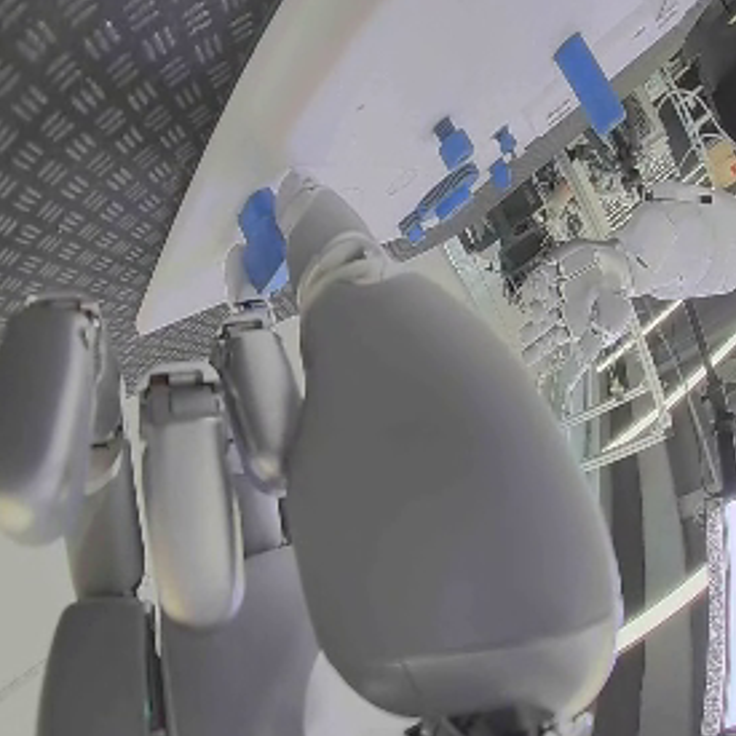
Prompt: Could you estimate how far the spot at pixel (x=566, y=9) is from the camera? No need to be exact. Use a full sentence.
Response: Measured from the camera, the spot at pixel (x=566, y=9) is 96 mm away.

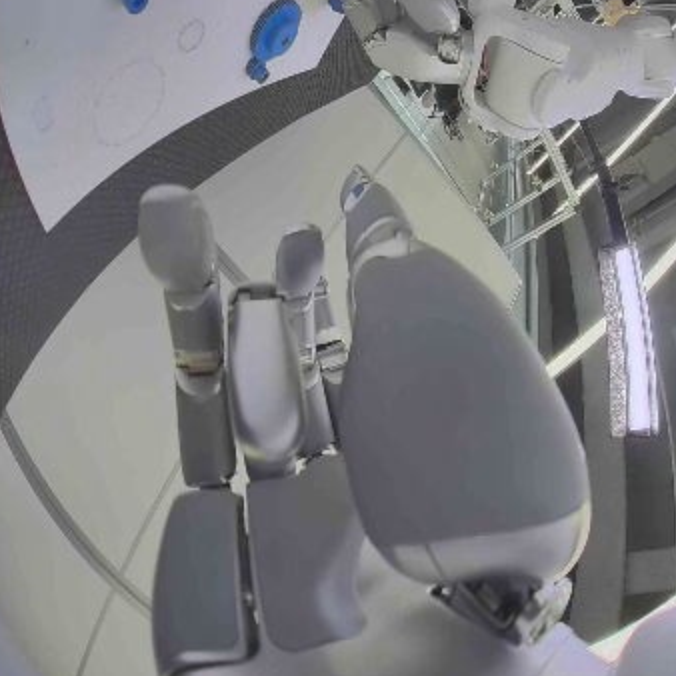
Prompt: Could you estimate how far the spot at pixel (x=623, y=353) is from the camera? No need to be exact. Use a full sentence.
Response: Measured from the camera, the spot at pixel (x=623, y=353) is 371 mm away.

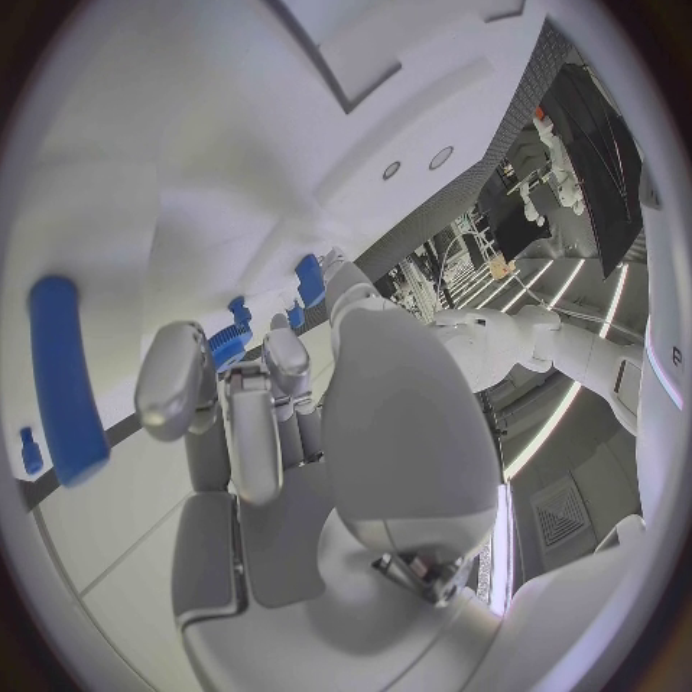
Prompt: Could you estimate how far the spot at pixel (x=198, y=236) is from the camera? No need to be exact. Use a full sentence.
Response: Measured from the camera, the spot at pixel (x=198, y=236) is 63 mm away.

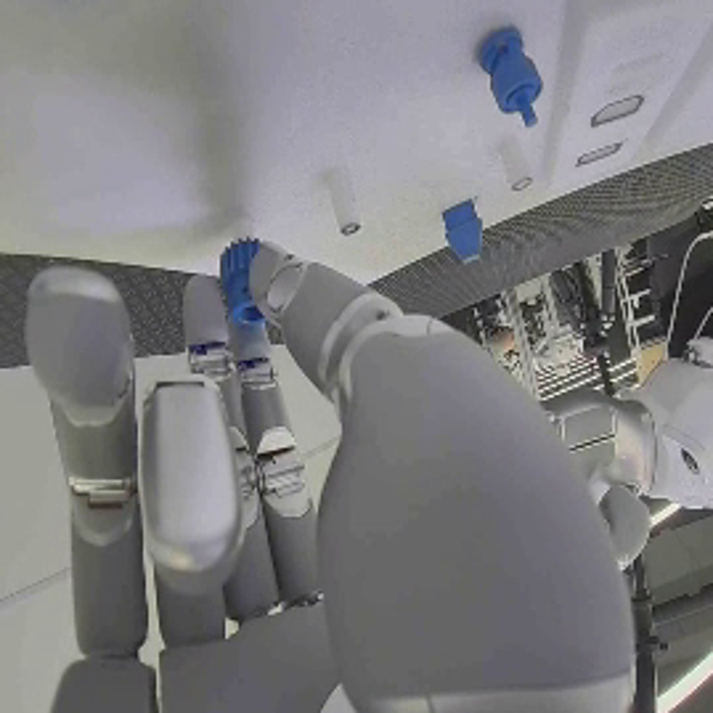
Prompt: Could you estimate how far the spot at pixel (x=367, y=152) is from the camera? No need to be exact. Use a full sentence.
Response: Measured from the camera, the spot at pixel (x=367, y=152) is 126 mm away.

